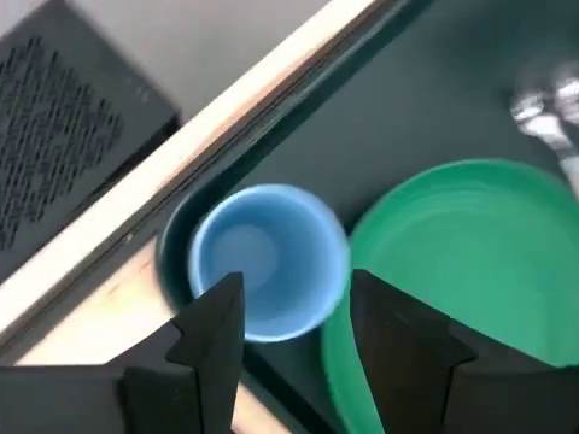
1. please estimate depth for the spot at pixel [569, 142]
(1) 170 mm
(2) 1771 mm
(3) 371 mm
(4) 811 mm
(3) 371 mm
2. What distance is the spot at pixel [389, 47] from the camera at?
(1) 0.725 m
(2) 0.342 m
(2) 0.342 m
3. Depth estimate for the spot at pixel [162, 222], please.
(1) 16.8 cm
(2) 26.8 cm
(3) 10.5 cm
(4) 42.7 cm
(2) 26.8 cm
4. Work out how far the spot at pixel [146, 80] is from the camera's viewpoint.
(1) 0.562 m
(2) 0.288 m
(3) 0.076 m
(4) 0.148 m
(1) 0.562 m
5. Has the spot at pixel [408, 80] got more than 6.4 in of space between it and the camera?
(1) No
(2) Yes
(2) Yes
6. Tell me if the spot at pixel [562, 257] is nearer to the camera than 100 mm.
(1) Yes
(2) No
(2) No
